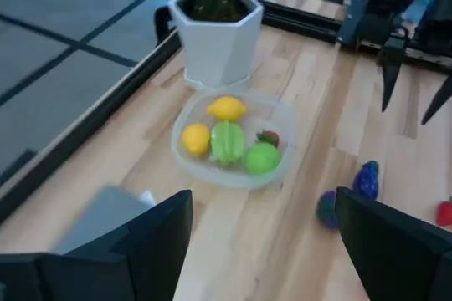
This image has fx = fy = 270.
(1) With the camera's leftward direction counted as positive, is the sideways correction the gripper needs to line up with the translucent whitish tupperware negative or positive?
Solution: Negative.
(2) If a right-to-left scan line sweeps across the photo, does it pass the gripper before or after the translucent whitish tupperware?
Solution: After.
